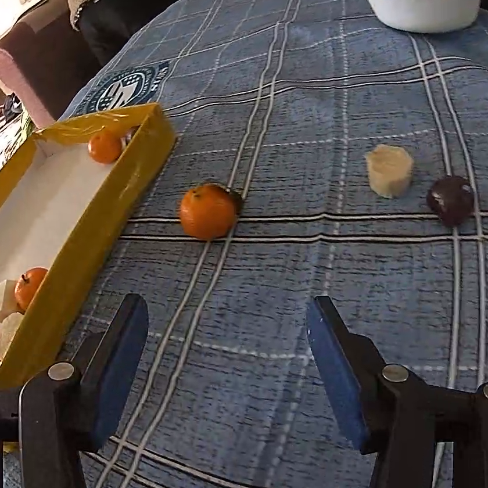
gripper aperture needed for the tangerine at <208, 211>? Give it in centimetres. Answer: roughly 3.8 centimetres
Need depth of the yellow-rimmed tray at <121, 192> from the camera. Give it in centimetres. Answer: roughly 27.2 centimetres
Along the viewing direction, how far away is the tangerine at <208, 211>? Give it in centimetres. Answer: roughly 22.2 centimetres
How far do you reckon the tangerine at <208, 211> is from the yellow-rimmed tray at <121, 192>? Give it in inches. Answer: roughly 3.5 inches
